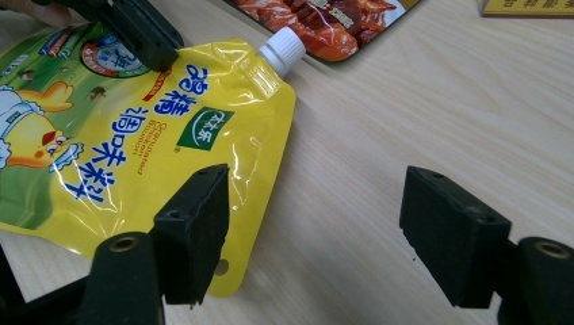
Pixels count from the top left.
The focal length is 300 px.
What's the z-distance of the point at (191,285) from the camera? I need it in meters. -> 0.067m, roughly.
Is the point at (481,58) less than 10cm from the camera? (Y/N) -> N
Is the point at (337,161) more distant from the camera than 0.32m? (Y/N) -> N
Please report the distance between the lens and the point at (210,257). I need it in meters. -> It's 0.077m away.
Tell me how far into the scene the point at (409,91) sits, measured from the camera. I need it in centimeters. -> Somewhere near 17.2cm.
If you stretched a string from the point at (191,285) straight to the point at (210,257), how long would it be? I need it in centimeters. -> About 1.1cm.
